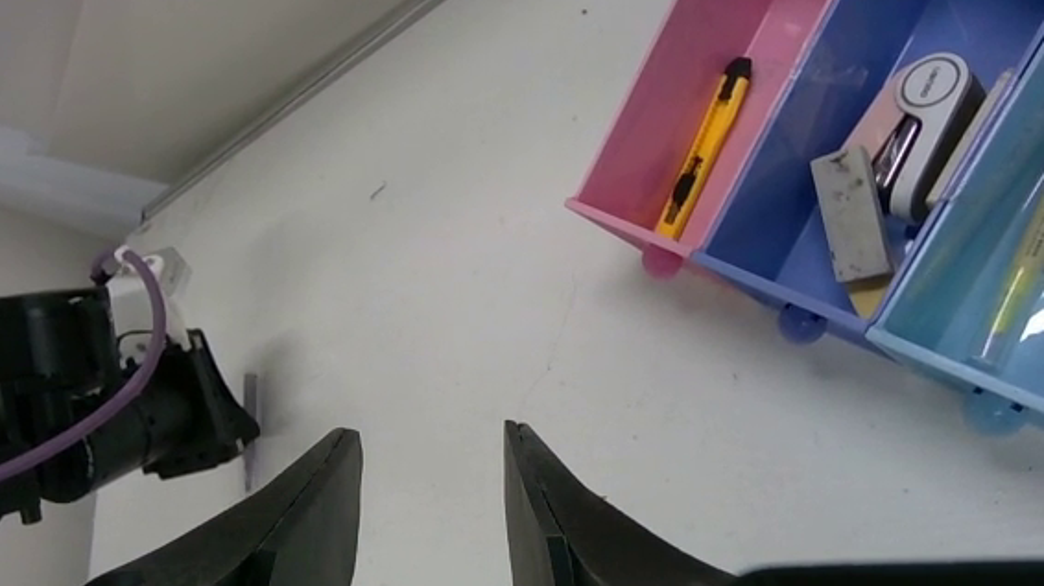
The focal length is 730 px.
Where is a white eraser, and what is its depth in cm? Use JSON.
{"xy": [845, 175], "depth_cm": 29.7}
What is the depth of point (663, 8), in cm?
42.6
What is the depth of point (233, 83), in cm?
72.3
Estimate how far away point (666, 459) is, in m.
0.365
